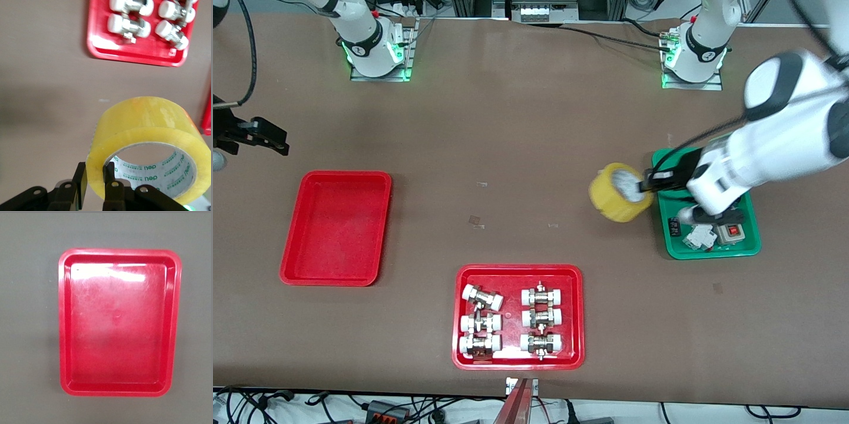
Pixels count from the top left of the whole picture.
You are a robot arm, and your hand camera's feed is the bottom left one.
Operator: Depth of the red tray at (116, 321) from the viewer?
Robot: 0.549 m.
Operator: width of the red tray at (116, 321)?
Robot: 0.265 m.
